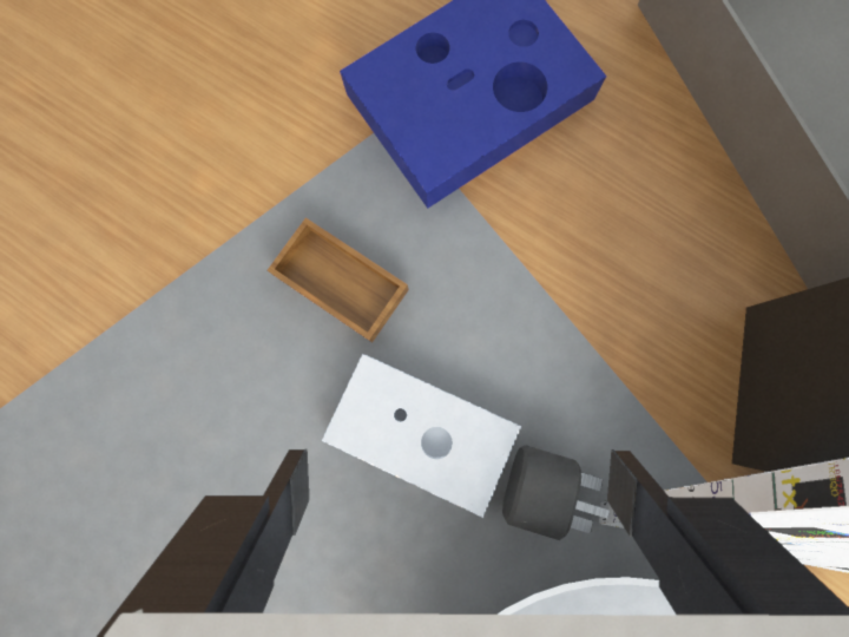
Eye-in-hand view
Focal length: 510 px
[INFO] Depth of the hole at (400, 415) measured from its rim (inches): 0.5
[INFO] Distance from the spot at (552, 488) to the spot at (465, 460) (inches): 1.8
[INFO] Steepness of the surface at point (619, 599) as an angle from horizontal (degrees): 52
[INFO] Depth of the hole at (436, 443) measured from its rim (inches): 0.3
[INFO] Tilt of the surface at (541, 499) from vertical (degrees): 90
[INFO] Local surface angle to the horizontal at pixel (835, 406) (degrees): 90
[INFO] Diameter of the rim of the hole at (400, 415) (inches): 0.3
